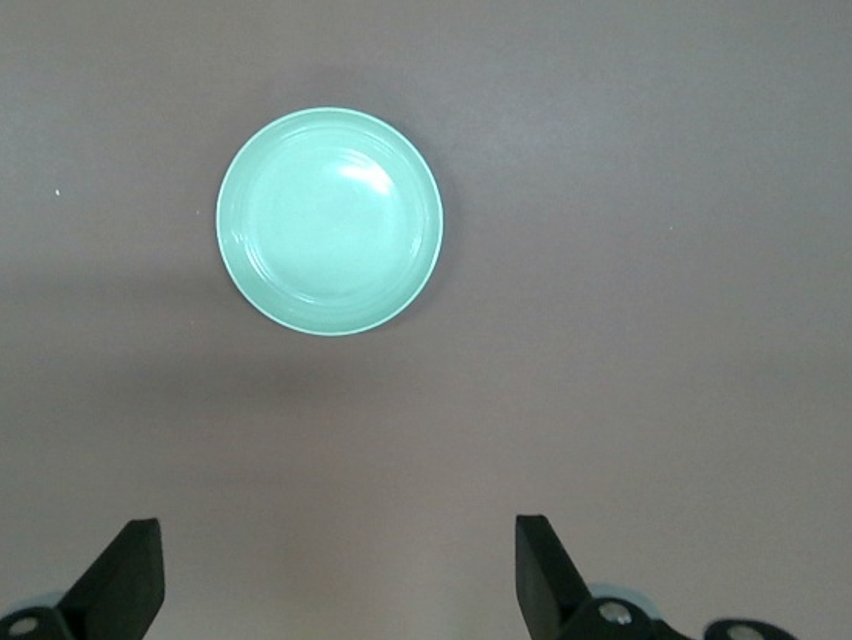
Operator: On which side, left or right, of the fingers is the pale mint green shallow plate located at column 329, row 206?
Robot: left
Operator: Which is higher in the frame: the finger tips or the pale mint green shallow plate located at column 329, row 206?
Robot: the pale mint green shallow plate located at column 329, row 206
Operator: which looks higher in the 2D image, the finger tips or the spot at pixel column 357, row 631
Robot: the finger tips
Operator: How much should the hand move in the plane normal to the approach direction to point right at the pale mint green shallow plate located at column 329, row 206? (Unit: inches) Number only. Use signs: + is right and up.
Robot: -1.2, 4.2
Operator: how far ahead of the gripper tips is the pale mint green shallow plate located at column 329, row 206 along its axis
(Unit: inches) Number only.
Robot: 15.5
